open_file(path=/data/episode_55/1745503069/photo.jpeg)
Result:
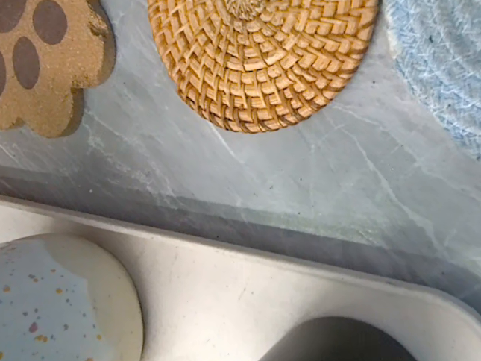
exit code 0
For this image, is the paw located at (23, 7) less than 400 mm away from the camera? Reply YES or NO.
YES.
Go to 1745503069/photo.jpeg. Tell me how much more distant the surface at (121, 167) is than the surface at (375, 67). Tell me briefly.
82 mm behind.
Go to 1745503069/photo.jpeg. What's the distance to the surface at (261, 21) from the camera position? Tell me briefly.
Close to 197 mm.
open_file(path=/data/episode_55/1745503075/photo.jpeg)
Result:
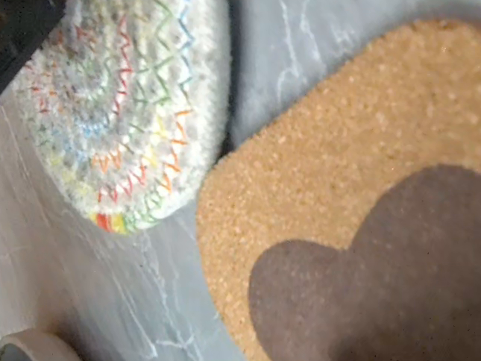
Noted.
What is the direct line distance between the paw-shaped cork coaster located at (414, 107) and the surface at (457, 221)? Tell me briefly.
Around 18 mm.
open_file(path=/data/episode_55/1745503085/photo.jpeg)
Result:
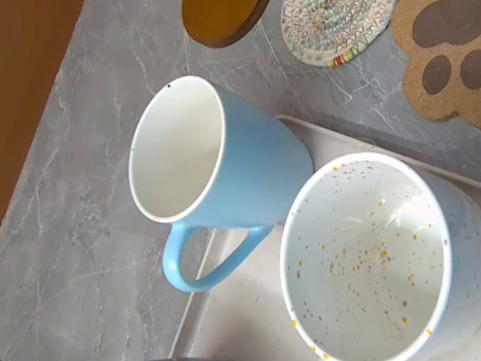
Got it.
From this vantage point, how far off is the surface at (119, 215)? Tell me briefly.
Maybe 523 mm.
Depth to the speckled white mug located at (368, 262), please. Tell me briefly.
305 mm or so.
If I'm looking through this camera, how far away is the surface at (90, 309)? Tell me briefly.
About 526 mm.
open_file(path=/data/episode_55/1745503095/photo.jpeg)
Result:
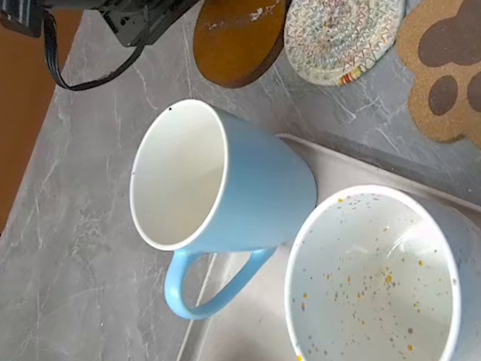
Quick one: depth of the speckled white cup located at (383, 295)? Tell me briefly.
It's roughly 303 mm from the lens.
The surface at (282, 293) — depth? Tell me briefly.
The depth is 370 mm.
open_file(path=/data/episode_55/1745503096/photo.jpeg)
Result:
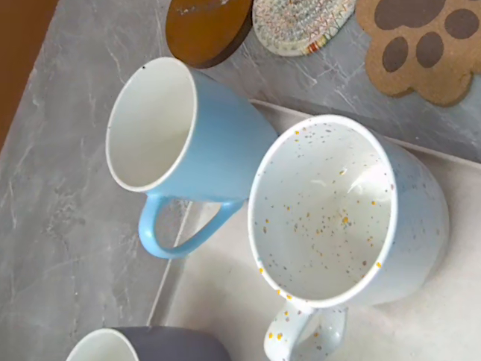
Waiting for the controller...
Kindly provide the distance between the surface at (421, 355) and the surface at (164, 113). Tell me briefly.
About 227 mm, straight-line.
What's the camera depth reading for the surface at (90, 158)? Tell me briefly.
It's about 563 mm away.
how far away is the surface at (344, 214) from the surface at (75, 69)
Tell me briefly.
Around 406 mm.
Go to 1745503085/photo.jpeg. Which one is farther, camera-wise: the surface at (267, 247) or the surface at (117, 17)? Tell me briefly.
My answer is the surface at (117, 17).
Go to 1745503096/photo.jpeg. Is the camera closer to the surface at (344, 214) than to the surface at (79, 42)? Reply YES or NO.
YES.
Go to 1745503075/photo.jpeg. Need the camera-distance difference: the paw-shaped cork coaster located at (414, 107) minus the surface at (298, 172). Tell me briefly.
Depth difference is -21 mm.
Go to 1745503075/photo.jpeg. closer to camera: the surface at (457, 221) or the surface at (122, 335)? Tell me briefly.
The nearer one is the surface at (457, 221).
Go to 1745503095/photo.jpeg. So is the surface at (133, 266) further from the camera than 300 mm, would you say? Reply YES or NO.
YES.
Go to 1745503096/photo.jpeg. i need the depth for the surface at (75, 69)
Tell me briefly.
I'd say 618 mm.
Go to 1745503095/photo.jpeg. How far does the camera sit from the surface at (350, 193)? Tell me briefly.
232 mm or so.
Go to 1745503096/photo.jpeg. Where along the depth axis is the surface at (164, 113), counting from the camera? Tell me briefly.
372 mm.
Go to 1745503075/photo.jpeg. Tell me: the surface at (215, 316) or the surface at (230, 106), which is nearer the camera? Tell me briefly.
The surface at (230, 106).
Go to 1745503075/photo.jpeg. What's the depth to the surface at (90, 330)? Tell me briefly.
That's 197 mm.
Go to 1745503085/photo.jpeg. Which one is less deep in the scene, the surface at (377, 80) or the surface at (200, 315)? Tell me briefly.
The surface at (377, 80) is nearer the lens.
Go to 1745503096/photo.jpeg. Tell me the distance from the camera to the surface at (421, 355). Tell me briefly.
Roughly 297 mm from the viewpoint.
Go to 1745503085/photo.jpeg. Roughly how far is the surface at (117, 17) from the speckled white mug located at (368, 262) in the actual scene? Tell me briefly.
Roughly 428 mm in a straight line.
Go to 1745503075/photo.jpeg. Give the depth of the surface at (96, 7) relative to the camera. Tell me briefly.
Approximately 132 mm.
